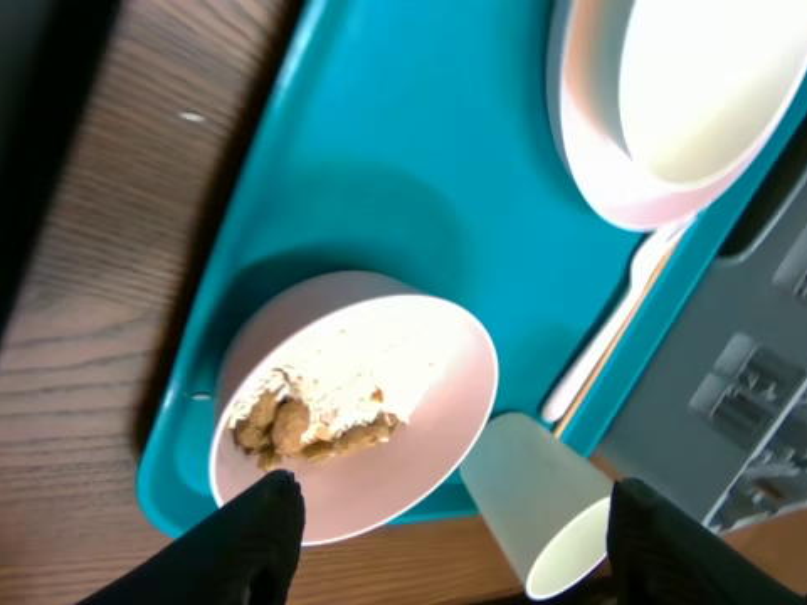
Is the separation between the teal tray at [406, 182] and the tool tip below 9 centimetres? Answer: no
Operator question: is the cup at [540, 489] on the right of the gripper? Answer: yes
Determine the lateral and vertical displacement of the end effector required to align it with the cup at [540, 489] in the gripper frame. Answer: 0.04 metres right, 0.14 metres down
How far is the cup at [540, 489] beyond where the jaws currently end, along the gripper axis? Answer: about 0.14 metres
